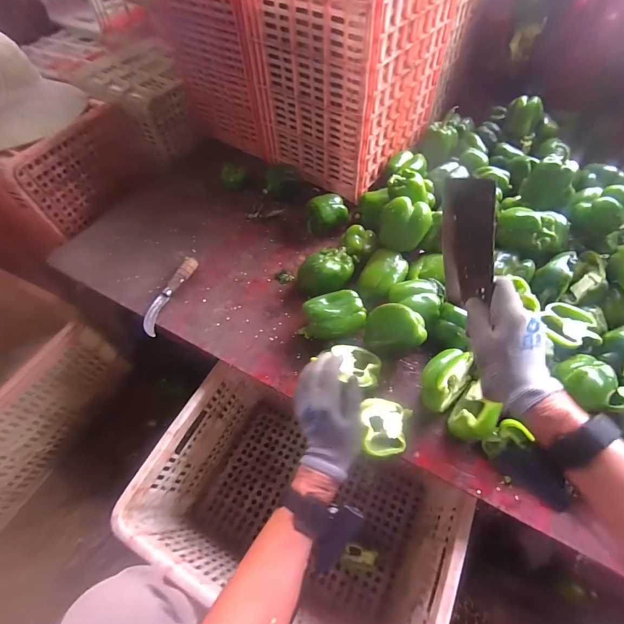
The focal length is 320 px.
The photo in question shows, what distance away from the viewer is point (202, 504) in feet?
2.86

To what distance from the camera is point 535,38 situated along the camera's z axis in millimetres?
974

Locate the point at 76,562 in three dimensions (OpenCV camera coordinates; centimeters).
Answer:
(-61.9, 66.4, 85.7)

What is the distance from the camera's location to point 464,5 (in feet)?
2.78

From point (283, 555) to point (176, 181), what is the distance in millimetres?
1232

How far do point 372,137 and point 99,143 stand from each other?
2.881ft

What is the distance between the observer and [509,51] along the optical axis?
0.97 metres

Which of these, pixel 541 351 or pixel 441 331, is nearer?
pixel 541 351

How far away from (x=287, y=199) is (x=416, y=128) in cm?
43.6

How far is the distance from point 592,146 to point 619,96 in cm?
13.2

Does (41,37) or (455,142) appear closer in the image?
(455,142)

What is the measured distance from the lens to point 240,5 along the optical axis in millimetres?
714

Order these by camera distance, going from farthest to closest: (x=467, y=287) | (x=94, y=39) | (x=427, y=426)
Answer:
(x=94, y=39) → (x=427, y=426) → (x=467, y=287)

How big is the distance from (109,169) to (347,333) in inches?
40.80

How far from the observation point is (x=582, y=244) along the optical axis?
68.1 cm

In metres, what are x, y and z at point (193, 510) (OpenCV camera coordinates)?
(-0.313, 0.526, 0.852)

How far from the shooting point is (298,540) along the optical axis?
0.36 meters

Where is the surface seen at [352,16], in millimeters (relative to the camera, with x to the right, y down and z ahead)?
(73, -520, 579)

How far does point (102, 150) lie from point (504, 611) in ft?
5.06

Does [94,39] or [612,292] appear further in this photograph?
[94,39]

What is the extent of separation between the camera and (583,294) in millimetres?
622

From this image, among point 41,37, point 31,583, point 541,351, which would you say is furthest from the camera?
point 41,37

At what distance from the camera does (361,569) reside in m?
0.73
